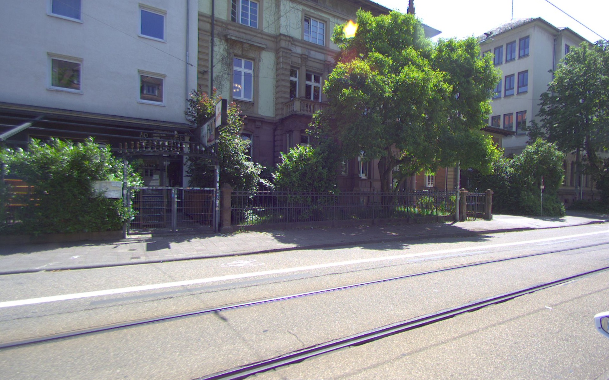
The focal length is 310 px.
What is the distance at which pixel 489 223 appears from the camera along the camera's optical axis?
1542 cm

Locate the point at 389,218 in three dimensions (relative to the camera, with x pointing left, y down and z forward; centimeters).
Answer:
(-380, 116, 1446)

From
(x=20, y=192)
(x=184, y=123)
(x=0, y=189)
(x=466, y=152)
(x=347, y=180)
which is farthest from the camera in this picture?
(x=347, y=180)

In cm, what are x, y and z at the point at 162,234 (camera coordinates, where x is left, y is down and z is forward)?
(439, 124, 952)

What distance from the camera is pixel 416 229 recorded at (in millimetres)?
12680

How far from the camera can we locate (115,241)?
8.60 meters

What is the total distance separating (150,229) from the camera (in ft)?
33.6

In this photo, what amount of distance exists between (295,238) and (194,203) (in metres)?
4.75

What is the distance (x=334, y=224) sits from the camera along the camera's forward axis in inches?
502

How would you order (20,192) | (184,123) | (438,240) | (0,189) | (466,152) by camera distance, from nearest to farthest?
(0,189)
(20,192)
(438,240)
(466,152)
(184,123)

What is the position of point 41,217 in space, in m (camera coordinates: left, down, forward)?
(6.69, 0.61, 7.87)

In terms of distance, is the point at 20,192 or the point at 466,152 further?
the point at 466,152

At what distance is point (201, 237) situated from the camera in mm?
9377

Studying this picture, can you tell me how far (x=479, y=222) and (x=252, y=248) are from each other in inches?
487

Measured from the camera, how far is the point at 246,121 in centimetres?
1701

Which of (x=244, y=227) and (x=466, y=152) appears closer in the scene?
(x=244, y=227)

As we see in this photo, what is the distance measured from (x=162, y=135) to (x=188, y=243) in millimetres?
8026

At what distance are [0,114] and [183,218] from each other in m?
7.64

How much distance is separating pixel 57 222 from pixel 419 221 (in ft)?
45.1

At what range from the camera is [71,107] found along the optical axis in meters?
12.9

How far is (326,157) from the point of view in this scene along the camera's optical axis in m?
12.6

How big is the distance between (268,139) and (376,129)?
25.4 ft

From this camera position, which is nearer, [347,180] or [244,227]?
[244,227]
